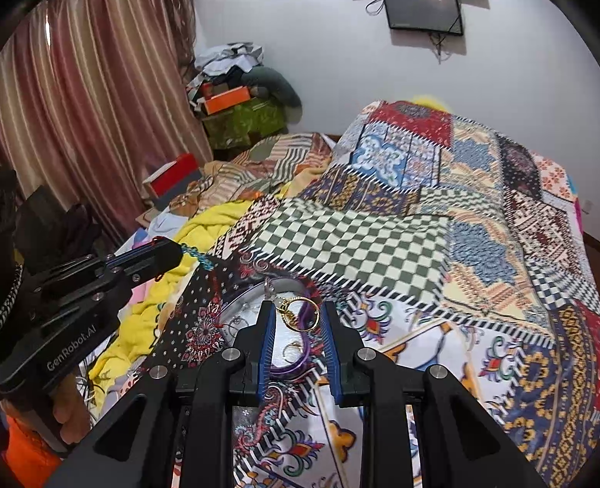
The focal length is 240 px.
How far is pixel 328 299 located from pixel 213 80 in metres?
1.575

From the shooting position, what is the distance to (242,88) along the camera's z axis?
1.181 metres

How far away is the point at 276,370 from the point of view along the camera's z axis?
183 millimetres

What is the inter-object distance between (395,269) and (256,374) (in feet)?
0.677

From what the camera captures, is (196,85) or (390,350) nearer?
(390,350)

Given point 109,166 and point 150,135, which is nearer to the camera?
point 109,166

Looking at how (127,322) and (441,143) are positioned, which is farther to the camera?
(441,143)

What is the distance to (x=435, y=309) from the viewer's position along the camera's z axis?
200 millimetres

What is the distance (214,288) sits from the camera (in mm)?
302

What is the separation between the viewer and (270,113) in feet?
4.792

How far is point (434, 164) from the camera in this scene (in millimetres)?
486

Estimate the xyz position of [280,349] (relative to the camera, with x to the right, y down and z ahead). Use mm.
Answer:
(-17, 96, 202)

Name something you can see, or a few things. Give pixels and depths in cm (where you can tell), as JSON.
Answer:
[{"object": "purple-rimmed dish", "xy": [292, 368], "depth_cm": 18.6}, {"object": "gold ring", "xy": [299, 314]}, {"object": "patchwork bedspread", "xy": [398, 246], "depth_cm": 26.0}]

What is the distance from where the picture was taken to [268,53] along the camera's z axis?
4.154 feet

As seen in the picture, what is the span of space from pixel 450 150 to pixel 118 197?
177.9 centimetres

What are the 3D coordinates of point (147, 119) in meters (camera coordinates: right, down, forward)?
(-1.057, -0.883, 1.238)

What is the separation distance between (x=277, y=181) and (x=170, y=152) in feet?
3.681

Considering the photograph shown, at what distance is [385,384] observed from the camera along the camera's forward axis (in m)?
0.060
